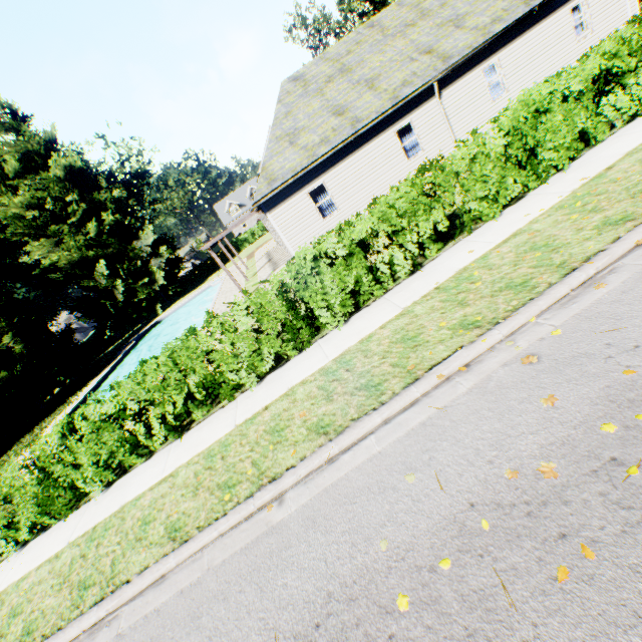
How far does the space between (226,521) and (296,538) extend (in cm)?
123

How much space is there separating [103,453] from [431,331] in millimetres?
7270

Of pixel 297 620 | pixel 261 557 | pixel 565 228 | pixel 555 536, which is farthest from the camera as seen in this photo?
pixel 565 228

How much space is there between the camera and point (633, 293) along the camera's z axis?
3752mm

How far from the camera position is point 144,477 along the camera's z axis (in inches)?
263

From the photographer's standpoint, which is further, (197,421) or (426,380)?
(197,421)

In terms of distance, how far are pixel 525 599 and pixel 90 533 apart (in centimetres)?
726

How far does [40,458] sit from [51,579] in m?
2.59

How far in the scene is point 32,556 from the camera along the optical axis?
668 cm

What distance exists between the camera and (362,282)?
709 centimetres

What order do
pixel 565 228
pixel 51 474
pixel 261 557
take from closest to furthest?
pixel 261 557
pixel 565 228
pixel 51 474

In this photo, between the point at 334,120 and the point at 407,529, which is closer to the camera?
the point at 407,529

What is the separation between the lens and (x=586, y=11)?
15.3m

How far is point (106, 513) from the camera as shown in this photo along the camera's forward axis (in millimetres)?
6383

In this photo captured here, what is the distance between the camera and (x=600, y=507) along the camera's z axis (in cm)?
241

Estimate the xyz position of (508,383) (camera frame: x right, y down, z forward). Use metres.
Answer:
(2.17, 0.73, 3.72)

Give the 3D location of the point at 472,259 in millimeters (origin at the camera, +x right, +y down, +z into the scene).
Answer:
(2983, -1211, 6301)

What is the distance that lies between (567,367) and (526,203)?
4.98 m

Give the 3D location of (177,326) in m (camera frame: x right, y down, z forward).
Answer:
(-15.37, 0.59, 34.28)

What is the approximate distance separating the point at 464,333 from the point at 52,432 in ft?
27.8

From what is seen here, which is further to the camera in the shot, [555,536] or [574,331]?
[574,331]

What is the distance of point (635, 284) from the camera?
384 centimetres

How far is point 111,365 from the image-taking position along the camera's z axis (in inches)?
973
